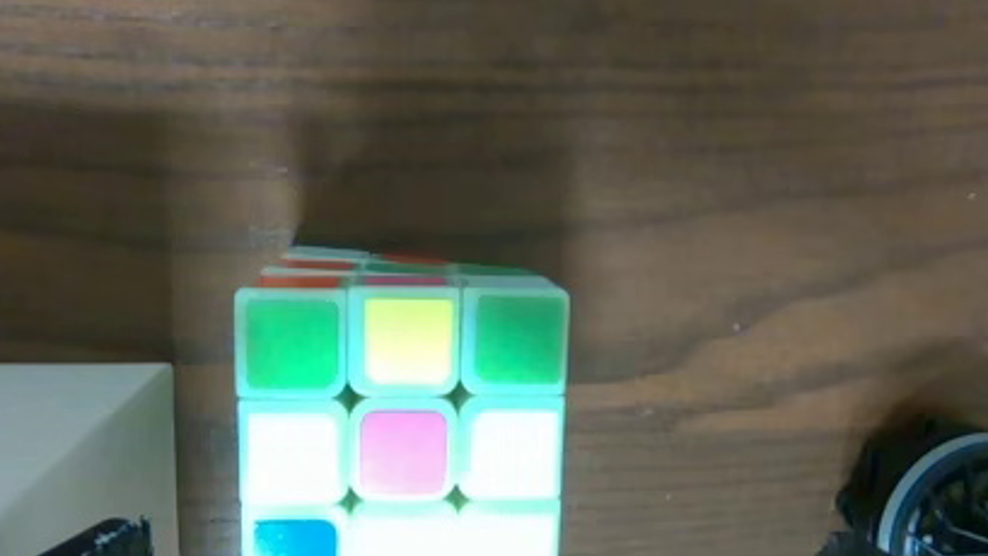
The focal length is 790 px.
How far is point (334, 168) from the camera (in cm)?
18.0
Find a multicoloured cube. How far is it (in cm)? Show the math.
Pixel: (397, 346)
Opposite edges: (240, 423), (564, 423)
Size in the image = 564 - 240 = 324 px
Actual size ≈ 5.4 cm
Distance from the camera = focal length * actual size / size in the image = 790 * 5.4 / 324 = 13.2 cm
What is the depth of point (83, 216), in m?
0.175
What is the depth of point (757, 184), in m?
0.191
